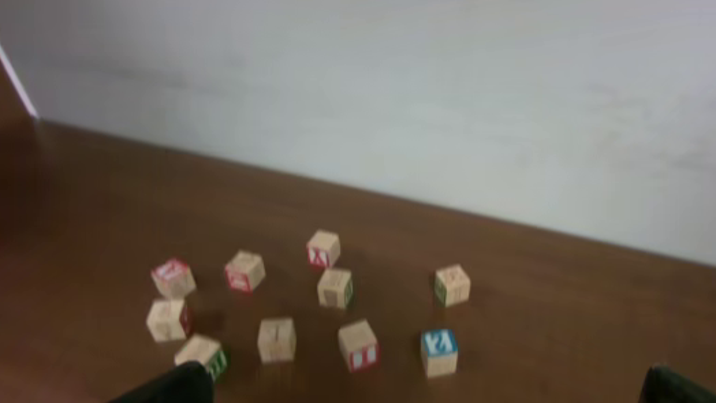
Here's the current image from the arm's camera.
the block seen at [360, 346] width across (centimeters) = 3
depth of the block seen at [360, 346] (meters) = 0.43
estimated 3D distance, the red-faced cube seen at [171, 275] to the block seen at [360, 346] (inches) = 9
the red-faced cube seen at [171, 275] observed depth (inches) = 19
